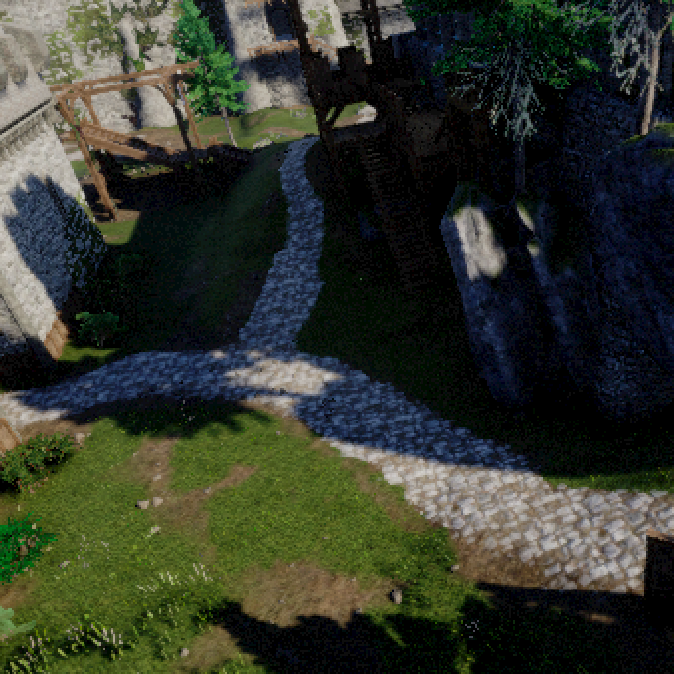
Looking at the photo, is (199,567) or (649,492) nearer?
(649,492)

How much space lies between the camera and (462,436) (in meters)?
18.8

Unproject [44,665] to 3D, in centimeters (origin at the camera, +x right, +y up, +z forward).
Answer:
(-642, -745, 1545)

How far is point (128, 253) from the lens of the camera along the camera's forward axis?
39.7 metres

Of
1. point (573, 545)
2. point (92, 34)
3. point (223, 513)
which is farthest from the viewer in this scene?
point (92, 34)

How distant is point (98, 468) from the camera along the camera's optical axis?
2188cm

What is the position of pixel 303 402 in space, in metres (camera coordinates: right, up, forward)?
(-1.01, -2.31, 22.36)

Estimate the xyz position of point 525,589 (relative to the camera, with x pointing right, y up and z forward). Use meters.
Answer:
(4.14, -5.54, 13.18)

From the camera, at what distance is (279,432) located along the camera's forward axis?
2121 cm

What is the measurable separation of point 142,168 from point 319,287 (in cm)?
2846

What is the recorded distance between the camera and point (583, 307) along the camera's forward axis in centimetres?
1742

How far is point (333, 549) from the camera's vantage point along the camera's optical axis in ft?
53.5

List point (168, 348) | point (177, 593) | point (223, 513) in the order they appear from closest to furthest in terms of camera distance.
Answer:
1. point (177, 593)
2. point (223, 513)
3. point (168, 348)

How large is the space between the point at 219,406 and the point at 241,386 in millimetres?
1211

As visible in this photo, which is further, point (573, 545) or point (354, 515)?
point (354, 515)

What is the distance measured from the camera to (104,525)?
19.3 metres

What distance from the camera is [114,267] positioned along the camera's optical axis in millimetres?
36656

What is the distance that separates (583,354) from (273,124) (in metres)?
47.7

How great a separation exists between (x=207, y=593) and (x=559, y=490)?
9.09 metres

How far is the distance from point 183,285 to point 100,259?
28.6 feet

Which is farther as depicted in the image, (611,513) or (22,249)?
(22,249)

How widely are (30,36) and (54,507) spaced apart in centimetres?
2572

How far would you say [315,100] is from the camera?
35.2 meters
